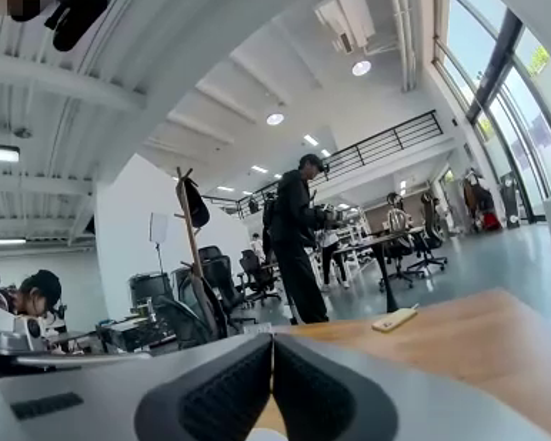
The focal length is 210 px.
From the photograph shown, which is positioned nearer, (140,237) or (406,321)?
(406,321)

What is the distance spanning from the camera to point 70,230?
3458 mm

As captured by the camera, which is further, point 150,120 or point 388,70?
point 388,70

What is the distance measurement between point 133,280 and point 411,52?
7076 mm

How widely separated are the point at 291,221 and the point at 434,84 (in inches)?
217.88

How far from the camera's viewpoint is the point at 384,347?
0.50 metres

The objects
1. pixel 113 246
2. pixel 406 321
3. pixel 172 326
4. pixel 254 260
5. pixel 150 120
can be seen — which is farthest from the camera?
pixel 254 260

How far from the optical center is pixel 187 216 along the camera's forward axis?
3.688 ft

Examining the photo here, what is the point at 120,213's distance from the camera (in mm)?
2829

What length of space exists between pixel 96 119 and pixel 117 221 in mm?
1546

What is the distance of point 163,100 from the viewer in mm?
1693

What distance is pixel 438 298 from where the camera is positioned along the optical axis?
1663mm

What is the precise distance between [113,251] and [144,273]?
0.58 m

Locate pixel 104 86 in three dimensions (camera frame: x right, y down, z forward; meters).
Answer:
(-1.485, -1.195, 1.422)

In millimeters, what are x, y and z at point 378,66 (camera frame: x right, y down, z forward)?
(2782, -4168, 4819)

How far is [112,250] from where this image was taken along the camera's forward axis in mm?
2556

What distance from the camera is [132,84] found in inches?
63.53

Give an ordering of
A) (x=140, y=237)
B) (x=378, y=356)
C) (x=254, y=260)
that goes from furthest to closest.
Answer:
1. (x=254, y=260)
2. (x=140, y=237)
3. (x=378, y=356)

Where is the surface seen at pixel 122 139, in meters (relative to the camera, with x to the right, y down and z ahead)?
(-1.704, -0.924, 2.029)

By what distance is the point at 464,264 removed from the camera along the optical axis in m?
2.28

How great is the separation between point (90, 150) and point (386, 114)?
257.03 inches

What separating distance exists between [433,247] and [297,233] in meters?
2.27

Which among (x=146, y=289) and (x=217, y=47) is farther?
(x=146, y=289)
